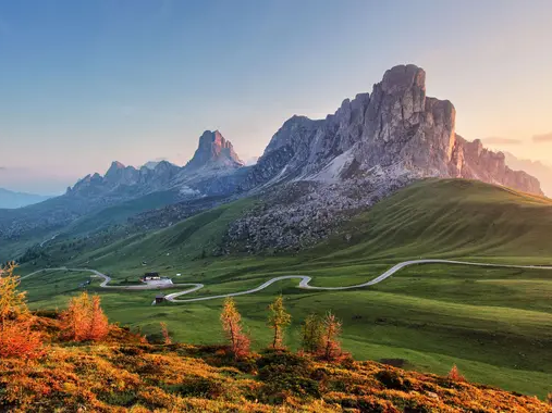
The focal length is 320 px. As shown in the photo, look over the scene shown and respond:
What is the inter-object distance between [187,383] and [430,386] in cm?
2872

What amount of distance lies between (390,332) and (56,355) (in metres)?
72.7

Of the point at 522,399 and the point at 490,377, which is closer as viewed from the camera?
the point at 522,399

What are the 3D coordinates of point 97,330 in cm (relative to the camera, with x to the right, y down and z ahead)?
(-3203, 2238, 5384)

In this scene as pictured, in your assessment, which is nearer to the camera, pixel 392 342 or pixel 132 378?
pixel 132 378

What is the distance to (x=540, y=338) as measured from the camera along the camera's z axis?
226 feet

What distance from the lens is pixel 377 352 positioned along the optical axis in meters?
69.5

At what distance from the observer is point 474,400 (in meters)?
38.0

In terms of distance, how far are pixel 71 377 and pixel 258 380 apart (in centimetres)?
1920

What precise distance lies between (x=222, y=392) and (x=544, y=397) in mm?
50939

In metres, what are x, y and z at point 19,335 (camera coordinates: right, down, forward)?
(-27.24, 13.73, 30.95)

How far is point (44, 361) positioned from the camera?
3002 cm

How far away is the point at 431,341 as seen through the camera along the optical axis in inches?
2944

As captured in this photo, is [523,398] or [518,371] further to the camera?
[518,371]

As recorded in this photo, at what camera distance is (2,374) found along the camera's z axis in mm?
24631

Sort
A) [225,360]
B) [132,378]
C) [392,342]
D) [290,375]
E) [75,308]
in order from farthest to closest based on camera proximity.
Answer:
[392,342]
[75,308]
[225,360]
[290,375]
[132,378]

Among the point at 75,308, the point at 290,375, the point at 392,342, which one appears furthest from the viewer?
the point at 392,342

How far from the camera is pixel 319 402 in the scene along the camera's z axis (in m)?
30.2

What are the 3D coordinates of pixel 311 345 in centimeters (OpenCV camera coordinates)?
(649, 2691, 6302)

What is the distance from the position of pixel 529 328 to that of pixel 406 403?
5553 cm

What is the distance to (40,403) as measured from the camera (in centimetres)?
2122

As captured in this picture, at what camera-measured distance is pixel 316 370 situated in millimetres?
40511

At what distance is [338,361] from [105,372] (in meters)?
34.0
